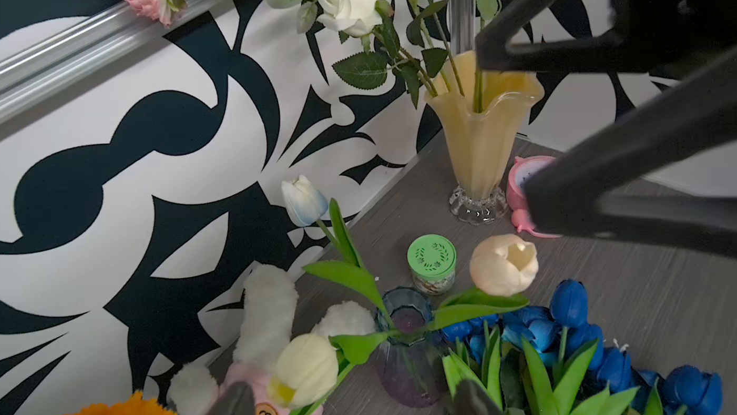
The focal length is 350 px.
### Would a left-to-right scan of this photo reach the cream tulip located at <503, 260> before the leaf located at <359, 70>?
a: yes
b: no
b: no

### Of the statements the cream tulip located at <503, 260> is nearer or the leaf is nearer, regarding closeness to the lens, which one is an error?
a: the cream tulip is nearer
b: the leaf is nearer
b: the leaf is nearer

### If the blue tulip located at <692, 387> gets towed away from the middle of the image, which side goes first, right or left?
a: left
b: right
b: right

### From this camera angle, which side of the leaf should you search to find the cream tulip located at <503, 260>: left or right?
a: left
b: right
b: right

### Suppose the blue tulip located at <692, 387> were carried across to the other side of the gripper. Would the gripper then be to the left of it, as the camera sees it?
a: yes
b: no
b: no

